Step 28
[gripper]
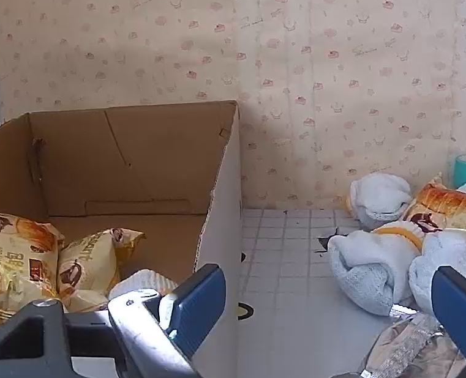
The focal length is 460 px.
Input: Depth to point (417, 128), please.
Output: Approximately 413 millimeters
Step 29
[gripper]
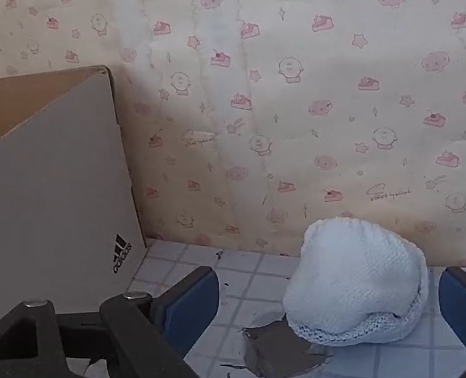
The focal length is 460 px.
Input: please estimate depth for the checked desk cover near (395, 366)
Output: Approximately 180 millimeters
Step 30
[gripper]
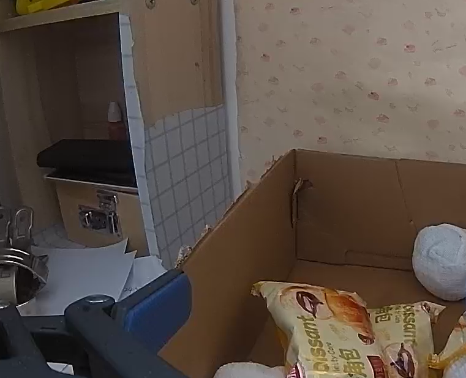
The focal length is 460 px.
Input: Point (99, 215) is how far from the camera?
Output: Approximately 467 millimeters
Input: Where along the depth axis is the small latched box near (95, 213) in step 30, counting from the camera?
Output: Approximately 469 millimeters
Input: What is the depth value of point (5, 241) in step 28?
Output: Approximately 272 millimeters
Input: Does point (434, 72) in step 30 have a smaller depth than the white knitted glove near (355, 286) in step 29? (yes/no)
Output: No
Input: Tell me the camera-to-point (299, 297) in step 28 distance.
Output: Approximately 335 millimeters
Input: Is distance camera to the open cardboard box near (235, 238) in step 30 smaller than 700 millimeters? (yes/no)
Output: Yes
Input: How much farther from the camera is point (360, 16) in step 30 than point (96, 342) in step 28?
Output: 268 millimeters
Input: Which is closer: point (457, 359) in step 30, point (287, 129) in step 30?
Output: Point (457, 359) in step 30
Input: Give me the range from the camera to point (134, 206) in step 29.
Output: Approximately 258 millimeters
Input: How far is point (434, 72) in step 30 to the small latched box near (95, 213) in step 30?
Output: Approximately 360 millimeters
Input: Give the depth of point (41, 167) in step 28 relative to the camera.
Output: Approximately 452 millimeters
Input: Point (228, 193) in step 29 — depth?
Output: Approximately 253 millimeters
